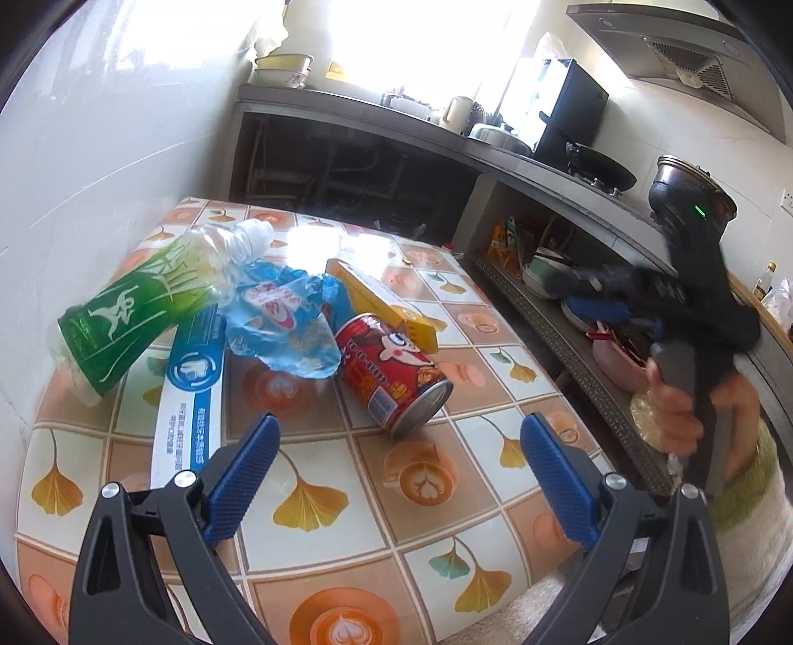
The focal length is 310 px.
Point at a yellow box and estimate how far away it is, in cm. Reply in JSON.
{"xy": [381, 302], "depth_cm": 30.3}
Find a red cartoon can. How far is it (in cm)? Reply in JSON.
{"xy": [391, 376], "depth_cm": 22.0}
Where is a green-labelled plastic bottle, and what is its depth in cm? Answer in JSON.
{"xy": [144, 302], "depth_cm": 16.0}
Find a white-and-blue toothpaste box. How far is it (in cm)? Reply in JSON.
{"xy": [188, 402], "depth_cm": 16.5}
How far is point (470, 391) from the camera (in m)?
0.322
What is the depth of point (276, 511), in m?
0.164
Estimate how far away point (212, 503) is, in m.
0.061
